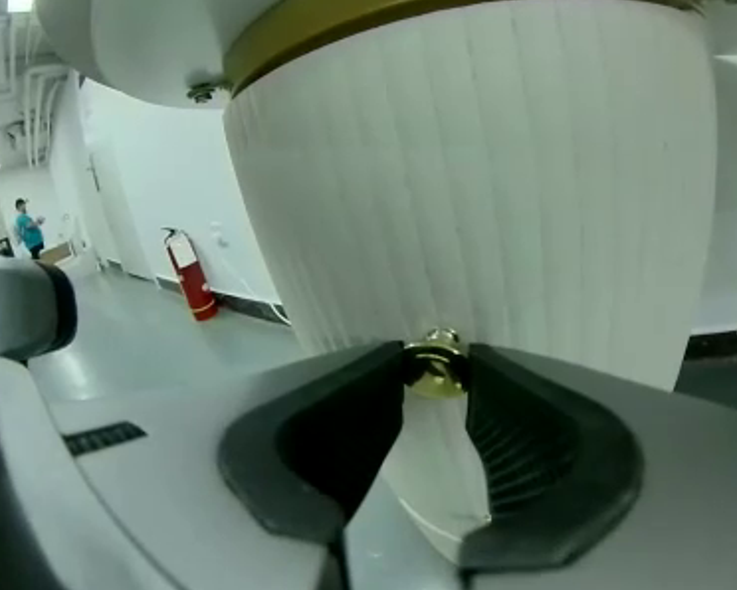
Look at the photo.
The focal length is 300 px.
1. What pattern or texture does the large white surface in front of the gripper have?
Vertical ribs or grooves
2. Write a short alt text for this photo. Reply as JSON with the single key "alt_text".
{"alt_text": "Dark gripper fingers around a small gold-coloured knob in front of a ribbed white surface, with a room behind."}
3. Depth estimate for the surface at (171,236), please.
1.34 m.
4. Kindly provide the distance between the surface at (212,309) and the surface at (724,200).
1.94 m.
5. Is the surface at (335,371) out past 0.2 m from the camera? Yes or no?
No.
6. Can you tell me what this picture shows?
A gripper with two dark fingers is positioned around a small shiny gold-coloured knob on a ribbed white object, with a red fire extinguisher and a person in the background.
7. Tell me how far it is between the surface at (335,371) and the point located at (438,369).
0.04 m.
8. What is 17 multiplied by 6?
102
